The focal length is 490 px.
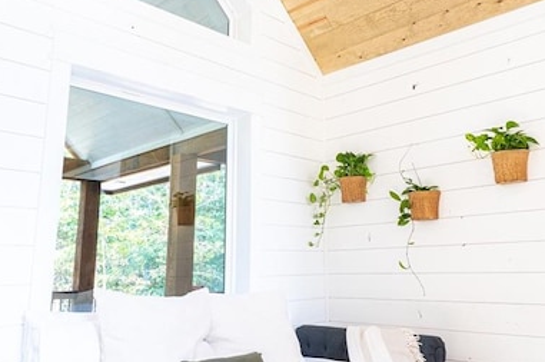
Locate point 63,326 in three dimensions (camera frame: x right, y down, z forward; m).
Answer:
(-0.77, 0.55, 1.98)

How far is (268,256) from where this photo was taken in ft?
9.95

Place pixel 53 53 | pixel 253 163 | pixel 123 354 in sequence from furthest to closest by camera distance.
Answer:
pixel 253 163, pixel 53 53, pixel 123 354

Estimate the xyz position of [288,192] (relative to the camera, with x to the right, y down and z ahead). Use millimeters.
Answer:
(112, 74, 3236)

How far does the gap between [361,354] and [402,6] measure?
6.54 ft

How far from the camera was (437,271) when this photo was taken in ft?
9.08

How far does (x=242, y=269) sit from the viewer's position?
2960 mm

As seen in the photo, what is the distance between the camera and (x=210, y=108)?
9.88ft

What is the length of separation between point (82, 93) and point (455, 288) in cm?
221

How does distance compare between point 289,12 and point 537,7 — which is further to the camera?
point 289,12

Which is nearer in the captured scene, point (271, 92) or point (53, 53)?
point (53, 53)

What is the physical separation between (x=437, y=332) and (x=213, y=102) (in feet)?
6.05

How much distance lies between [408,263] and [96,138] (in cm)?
186

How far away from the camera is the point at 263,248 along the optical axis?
9.92ft

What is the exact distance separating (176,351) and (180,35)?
1.68m

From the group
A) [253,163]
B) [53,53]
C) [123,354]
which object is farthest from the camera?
[253,163]

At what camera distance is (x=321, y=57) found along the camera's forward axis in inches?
140

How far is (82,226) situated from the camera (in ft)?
8.14

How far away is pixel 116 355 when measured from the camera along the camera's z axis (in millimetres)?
1951

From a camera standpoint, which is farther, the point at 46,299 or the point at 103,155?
the point at 103,155

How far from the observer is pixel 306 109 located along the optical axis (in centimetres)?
347

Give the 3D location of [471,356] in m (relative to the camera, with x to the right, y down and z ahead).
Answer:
(1.07, 0.95, 2.57)

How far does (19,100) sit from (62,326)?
0.95 m
